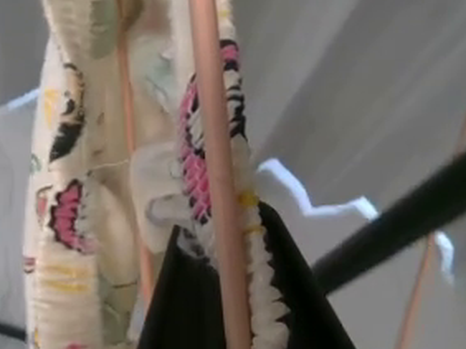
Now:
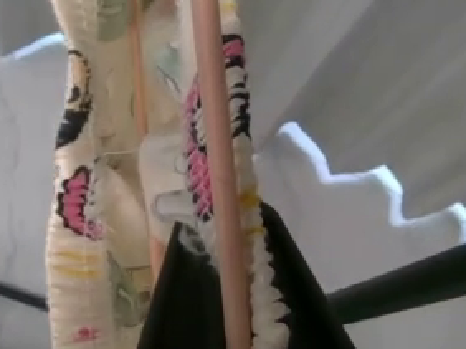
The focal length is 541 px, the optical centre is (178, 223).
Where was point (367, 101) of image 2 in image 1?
[340, 135]
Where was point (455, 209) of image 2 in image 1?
[436, 237]
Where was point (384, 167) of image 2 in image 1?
[363, 199]
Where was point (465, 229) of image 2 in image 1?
[446, 255]
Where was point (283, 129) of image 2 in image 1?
[264, 166]
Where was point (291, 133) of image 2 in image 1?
[273, 169]
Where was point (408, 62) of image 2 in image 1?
[373, 96]
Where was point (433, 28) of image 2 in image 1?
[391, 65]
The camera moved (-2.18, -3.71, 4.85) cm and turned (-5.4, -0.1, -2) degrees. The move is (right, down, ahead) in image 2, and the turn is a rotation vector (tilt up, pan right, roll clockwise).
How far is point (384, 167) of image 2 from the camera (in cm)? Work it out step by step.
Same point in image 1: (363, 199)
Lens distortion: small
With the camera's turn undone = (363, 199) rotated by (5.4, 0.1, 2) degrees = (367, 154)
Disparity in x = 367 − 384 = -17 px
Pixels from centre = 367 − 178 = 189 px
Depth = (focal length × move right − pixels from centre × move ahead) / disparity = (541 × (-2.18) − 189 × 4.85) / (-17) = (-1179.38 − 916.65) / (-17) = -2096.03 / (-17) = 123.3 cm
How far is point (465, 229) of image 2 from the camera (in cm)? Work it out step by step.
Same point in image 1: (446, 255)
Lens distortion: small
With the camera's turn undone = (446, 255) rotated by (5.4, 0.1, 2) degrees = (446, 213)
Disparity in x = 446 − 465 = -19 px
Pixels from centre = 446 − 178 = 268 px
Depth = (focal length × move right − pixels from centre × move ahead) / disparity = (541 × (-2.18) − 268 × 4.85) / (-19) = (-1179.38 − 1299.8) / (-19) = -2479.18 / (-19) = 130.5 cm
